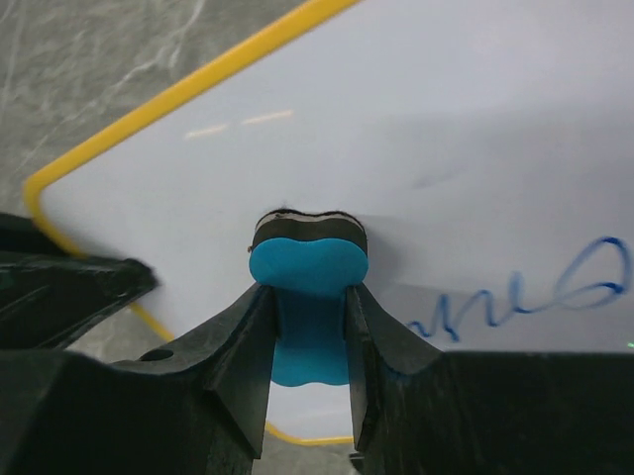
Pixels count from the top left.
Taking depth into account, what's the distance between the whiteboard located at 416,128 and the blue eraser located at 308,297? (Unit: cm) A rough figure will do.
6 centimetres.
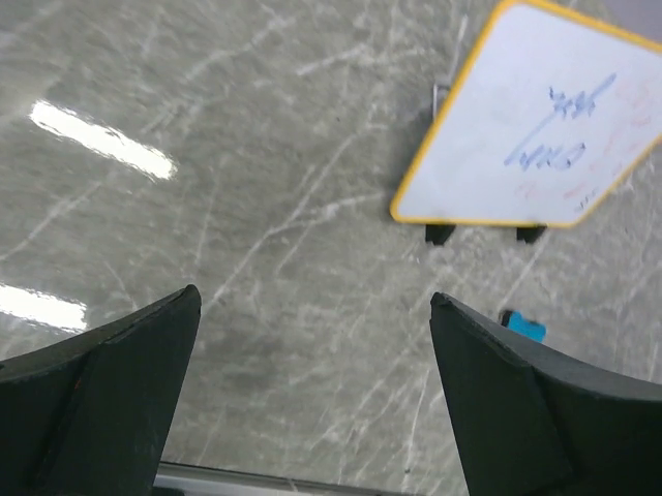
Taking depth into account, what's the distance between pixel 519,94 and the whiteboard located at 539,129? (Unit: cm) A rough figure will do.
6 centimetres.
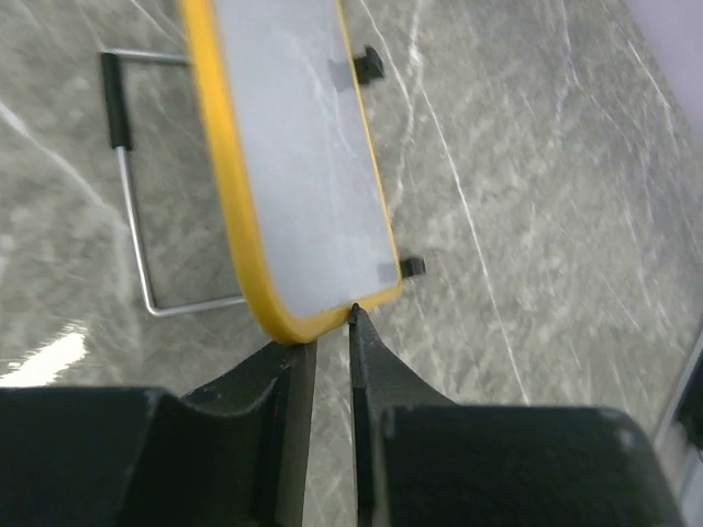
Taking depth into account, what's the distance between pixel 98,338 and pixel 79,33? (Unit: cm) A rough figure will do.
17 centimetres.
